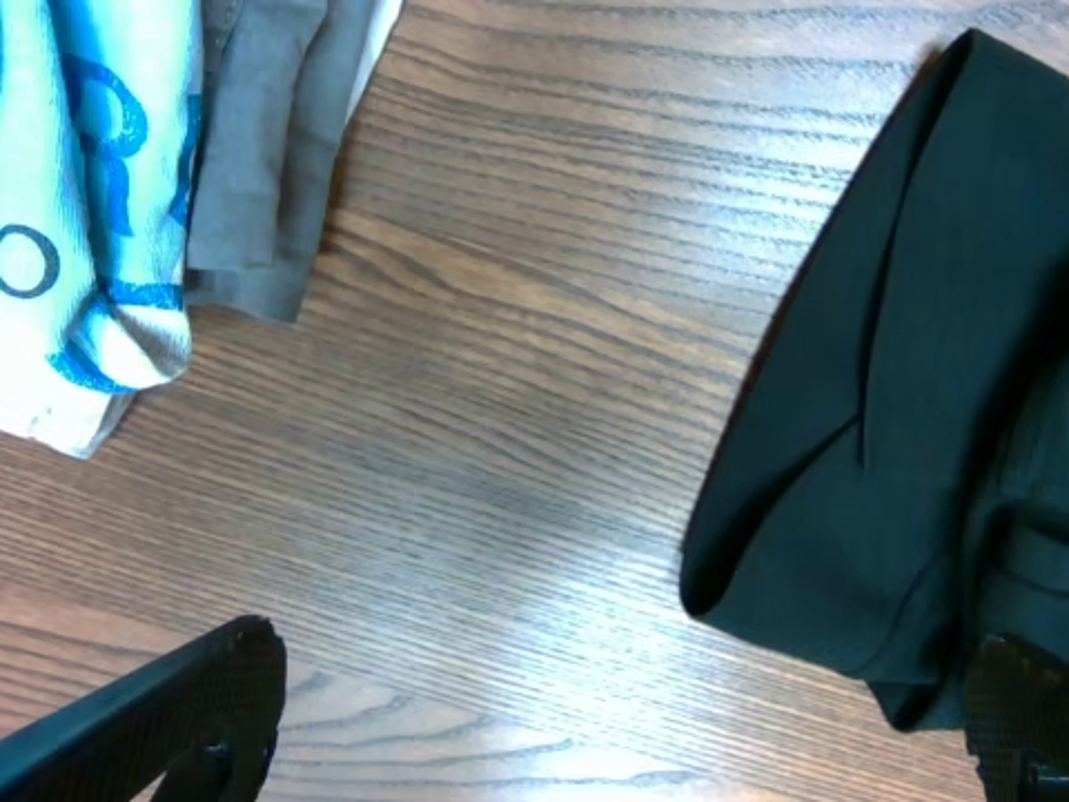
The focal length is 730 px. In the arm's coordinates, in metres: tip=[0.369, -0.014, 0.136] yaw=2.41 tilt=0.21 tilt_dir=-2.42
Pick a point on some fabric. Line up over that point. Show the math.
Fabric: pixel (1032, 446)
Where the gripper would land: (618, 397)
Gap right in the image ≈ 0.135 m
Gap up in the image ≈ -0.014 m
Image right, in the arm's axes = (cos(yaw), sin(yaw)) = (cos(2.41), sin(2.41)) = (-0.744, 0.668)
Image up, in the arm's axes = (-sin(yaw), cos(yaw)) = (-0.668, -0.744)
Move = gap right * image right + gap up * image up = 0.135 * (-0.744, 0.668) + (-0.014) * (-0.668, -0.744) = (-0.091, 0.101) m
Target = tip + move = (0.369, -0.014) + (-0.091, 0.101) = (0.278, 0.087) m
Distance to move = sqrt((-0.091)^2 + 0.101^2) = 0.136 m
Lined up before moving (within 0.02 m)? 0.136 >= 0.02, so no
